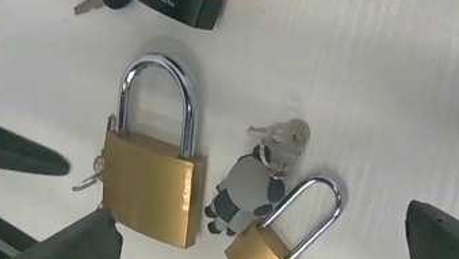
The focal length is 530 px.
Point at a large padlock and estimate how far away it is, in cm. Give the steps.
Location: (152, 178)
Edge pixels: (149, 237), (162, 54)
Size in the image = sqrt((162 - 149)**2 + (237 - 54)**2) = 183 px
Actual size ~ 10.0 cm
Depth = focal length * actual size / size in the image = 530 * 10.0 / 183 = 29.0 cm
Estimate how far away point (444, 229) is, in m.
0.119
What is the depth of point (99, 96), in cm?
31.9
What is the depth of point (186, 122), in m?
0.272
